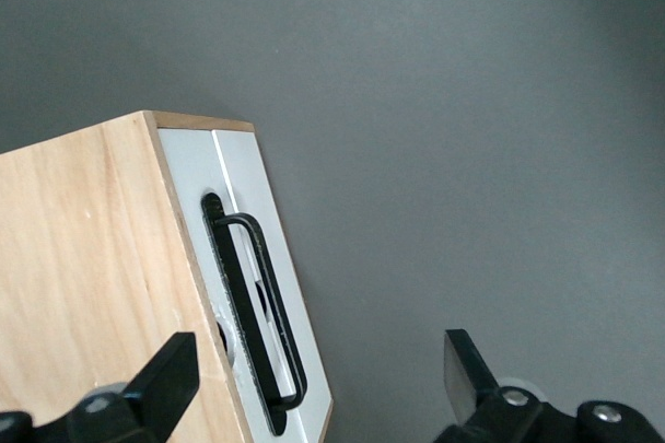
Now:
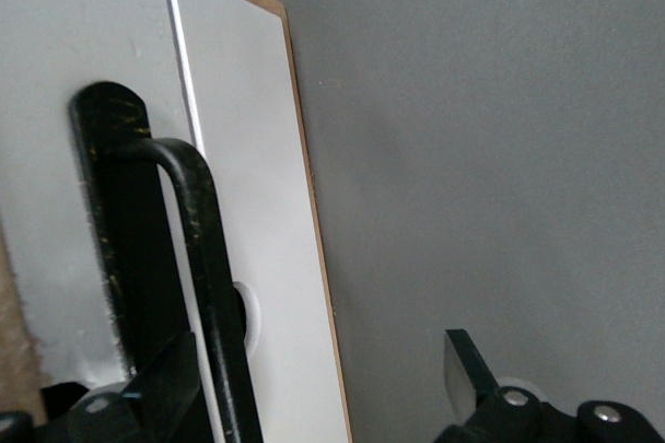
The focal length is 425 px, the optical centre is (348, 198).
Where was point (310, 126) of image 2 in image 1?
[277, 191]
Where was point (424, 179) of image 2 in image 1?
[348, 213]
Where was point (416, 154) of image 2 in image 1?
[341, 200]
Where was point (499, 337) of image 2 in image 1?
[402, 295]
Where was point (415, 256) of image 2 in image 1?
[349, 257]
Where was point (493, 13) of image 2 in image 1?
[370, 122]
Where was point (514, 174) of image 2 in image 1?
[394, 203]
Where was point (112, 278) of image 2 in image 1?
[224, 275]
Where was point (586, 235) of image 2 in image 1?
[435, 230]
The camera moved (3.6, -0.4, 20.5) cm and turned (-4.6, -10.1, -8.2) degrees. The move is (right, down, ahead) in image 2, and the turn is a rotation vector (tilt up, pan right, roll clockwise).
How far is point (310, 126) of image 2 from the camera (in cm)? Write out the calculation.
Match in image 1: (277, 191)
Lens distortion: small
With the camera's turn undone = (277, 191) rotated by (4.6, 10.1, 8.2) degrees = (356, 152)
Shift in x = 356 − 310 = 46 px
Pixels from centre = 356 − 348 = 8 px
Depth = (focal length × move right − pixels from centre × move ahead) ÷ shift = (425 × 3.6 − 8 × 20.5) ÷ 46 = (1530 − 164) ÷ 46 = 1366 ÷ 46 = 29.7 cm
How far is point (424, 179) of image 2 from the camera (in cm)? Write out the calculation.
Match in image 1: (348, 213)
Lens distortion: small
With the camera's turn undone = (348, 213) rotated by (4.6, 10.1, 8.2) degrees = (424, 184)
Shift in y = 184 − 179 = 5 px, too small to triangulate
Estimated depth ≈ 27.2 cm
